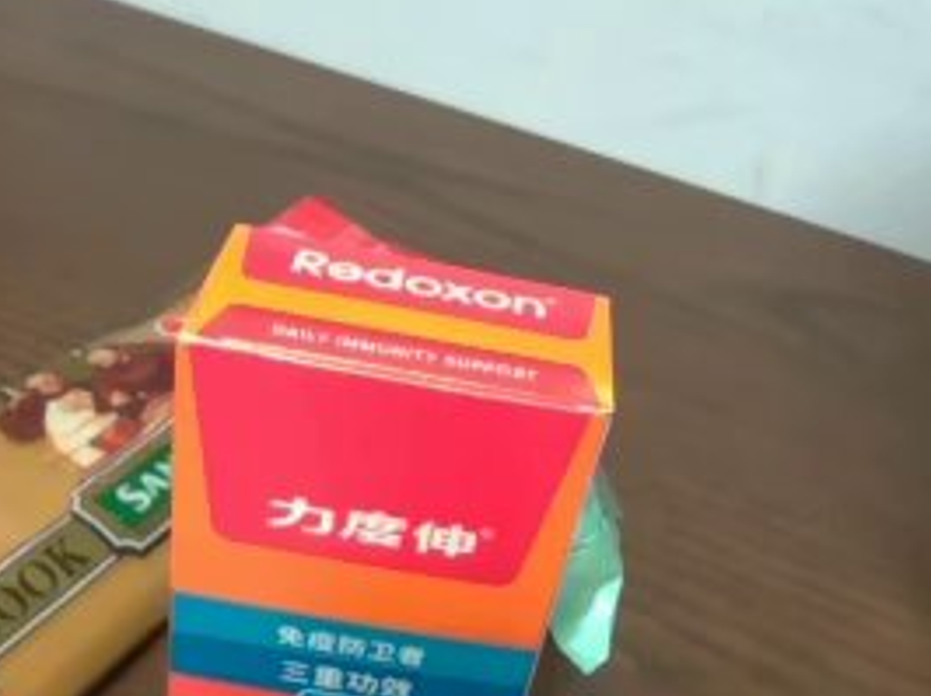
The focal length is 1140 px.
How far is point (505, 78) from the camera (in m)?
0.624
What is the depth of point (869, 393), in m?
0.484
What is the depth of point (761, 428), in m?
0.445
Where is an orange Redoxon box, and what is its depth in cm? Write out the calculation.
Location: (390, 561)
Edges: (172, 536), (556, 594)
Span in the image = √((556 - 172)² + (594 - 536)²) = 388 px
True span ≈ 6.7 cm
Depth = focal length · true span / span in the image = 1140 · 6.7 / 388 = 19.7 cm
